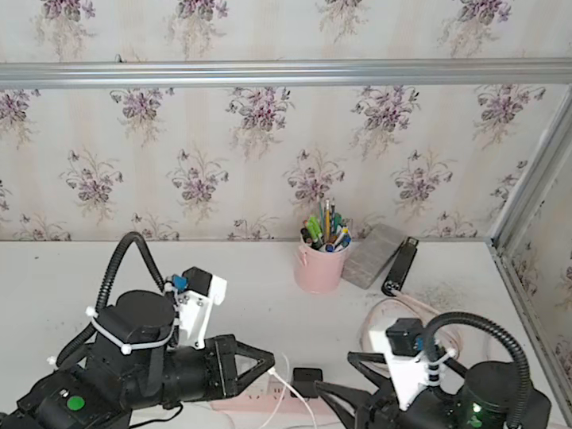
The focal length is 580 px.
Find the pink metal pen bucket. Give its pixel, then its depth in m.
(318, 272), 1.114 m
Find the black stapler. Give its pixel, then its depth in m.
(404, 255), 1.188 m
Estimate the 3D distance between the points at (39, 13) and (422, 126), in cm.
69.1
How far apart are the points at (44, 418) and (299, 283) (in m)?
0.728
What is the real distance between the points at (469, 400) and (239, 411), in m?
0.499
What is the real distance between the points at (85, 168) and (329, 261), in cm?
50.0
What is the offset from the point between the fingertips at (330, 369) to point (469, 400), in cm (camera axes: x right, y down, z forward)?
9.1, 0.8, -16.7
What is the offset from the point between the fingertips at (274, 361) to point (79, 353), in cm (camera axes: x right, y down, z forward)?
-20.1, -2.0, -12.2
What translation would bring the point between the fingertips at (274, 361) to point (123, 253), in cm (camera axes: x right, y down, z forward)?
-15.5, -11.6, -14.2
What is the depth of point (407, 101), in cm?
104.1
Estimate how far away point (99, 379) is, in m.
0.547
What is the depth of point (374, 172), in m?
1.144
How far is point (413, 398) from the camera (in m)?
0.603
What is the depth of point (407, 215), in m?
1.230
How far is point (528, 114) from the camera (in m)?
1.046
